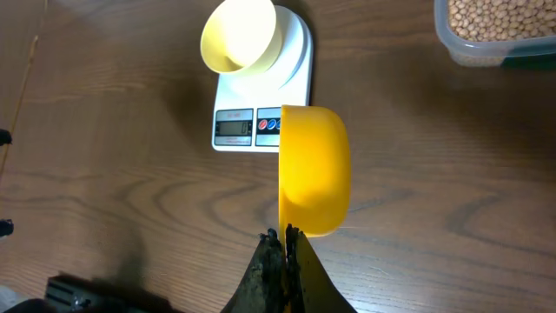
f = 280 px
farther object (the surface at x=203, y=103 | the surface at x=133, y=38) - The surface at x=133, y=38.
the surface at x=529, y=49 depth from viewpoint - 0.246m.
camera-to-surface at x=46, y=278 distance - 0.581m.
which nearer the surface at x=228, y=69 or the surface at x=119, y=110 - The surface at x=228, y=69.
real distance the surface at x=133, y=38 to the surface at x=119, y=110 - 0.166m.
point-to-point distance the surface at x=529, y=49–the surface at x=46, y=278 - 0.851m.
